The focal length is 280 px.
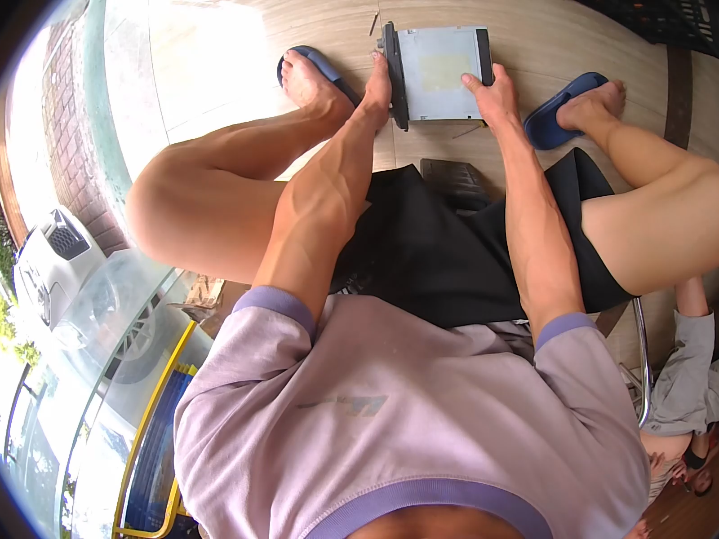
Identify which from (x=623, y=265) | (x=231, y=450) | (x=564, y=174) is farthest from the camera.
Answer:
(x=564, y=174)

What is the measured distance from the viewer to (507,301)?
303mm

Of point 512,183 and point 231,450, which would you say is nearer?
point 231,450

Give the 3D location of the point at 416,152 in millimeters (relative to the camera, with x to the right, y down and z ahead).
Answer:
(124, -266, 575)

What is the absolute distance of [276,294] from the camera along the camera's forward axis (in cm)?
21.0

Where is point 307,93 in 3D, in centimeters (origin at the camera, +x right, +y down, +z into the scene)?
(-10.9, -34.5, 45.5)

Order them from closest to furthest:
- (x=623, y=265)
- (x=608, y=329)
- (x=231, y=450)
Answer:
1. (x=231, y=450)
2. (x=623, y=265)
3. (x=608, y=329)

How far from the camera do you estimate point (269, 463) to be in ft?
0.48

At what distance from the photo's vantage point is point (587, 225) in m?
0.25

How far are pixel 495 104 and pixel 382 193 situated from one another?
0.22m

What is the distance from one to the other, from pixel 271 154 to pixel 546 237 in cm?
36.4

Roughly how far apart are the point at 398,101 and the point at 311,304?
1.283 ft

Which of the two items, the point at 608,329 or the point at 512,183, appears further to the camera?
the point at 608,329

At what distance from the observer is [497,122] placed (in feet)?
1.03

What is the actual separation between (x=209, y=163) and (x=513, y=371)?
0.39m

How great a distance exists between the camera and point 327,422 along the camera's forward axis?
172 mm

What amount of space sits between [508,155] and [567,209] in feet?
0.36

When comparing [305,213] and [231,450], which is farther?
[305,213]

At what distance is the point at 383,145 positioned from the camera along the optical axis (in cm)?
58.2

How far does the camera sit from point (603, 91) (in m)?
0.30

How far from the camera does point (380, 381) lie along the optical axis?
0.21 m

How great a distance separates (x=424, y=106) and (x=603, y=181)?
336 mm

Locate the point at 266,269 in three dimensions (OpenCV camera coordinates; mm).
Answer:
(-80, 0, 228)
